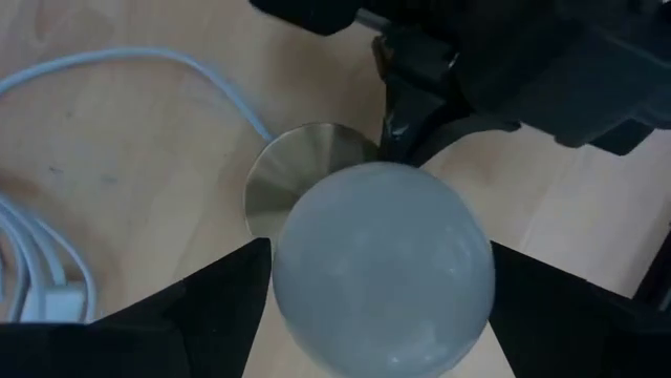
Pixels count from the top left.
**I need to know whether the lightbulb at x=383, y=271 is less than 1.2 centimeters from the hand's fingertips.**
No.

